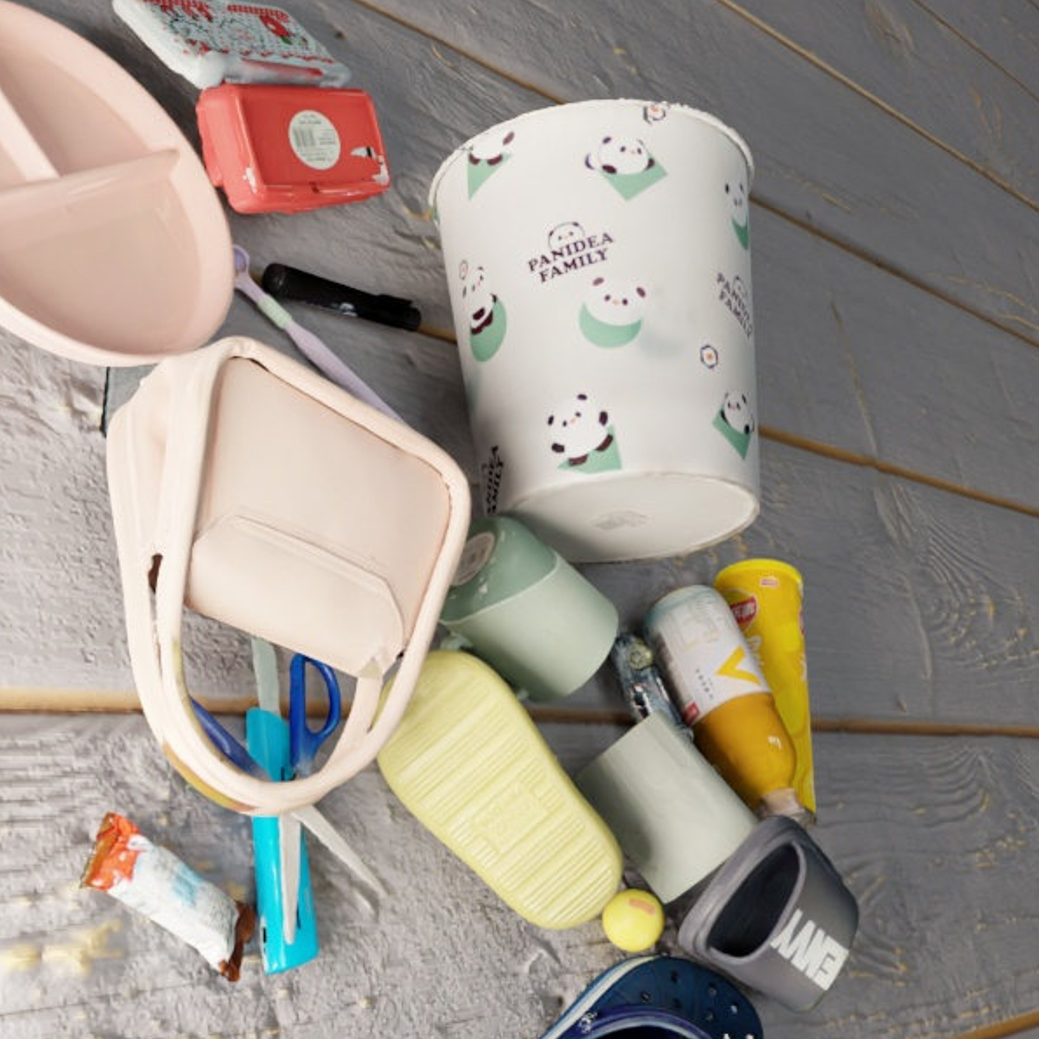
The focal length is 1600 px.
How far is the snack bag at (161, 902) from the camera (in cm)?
78.9
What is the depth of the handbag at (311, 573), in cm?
85.0
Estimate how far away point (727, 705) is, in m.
1.13
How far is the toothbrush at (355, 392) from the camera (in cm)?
94.2
